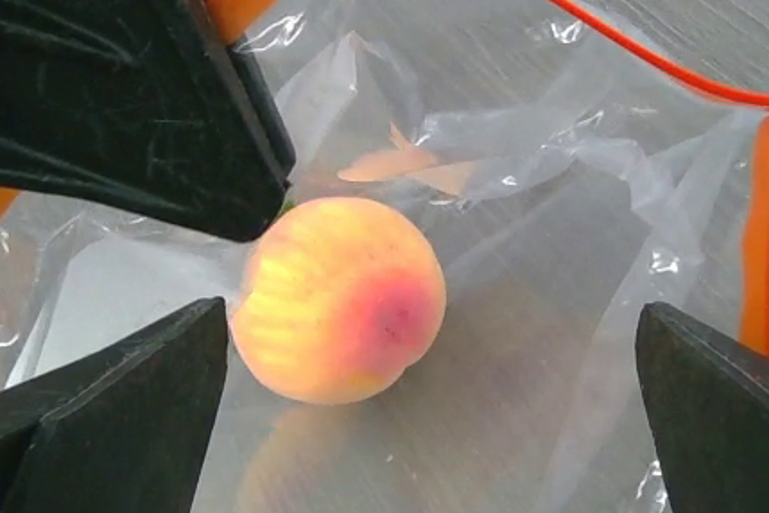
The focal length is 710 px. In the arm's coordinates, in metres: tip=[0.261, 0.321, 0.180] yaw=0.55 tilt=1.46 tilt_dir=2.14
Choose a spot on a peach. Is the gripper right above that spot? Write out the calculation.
Peach: at (343, 309)
Spot straight below the gripper: (490, 496)
Offset right in the image ~ -0.043 m
Offset up in the image ~ 0.046 m
Image right, in the arm's axes = (cos(yaw), sin(yaw)) = (cos(0.55), sin(0.55)) = (0.853, 0.523)
Image up, in the arm's axes = (-sin(yaw), cos(yaw)) = (-0.523, 0.853)
Move = offset right * image right + offset up * image up = -0.043 * (0.853, 0.523) + 0.046 * (-0.523, 0.853) = (-0.061, 0.017) m
New position = tip + move = (0.261, 0.321) + (-0.061, 0.017) = (0.200, 0.338) m
Length of the move = sqrt((-0.061)**2 + 0.017**2) = 0.063 m
Lined up (within 0.02 m)? 0.063 >= 0.02, so no
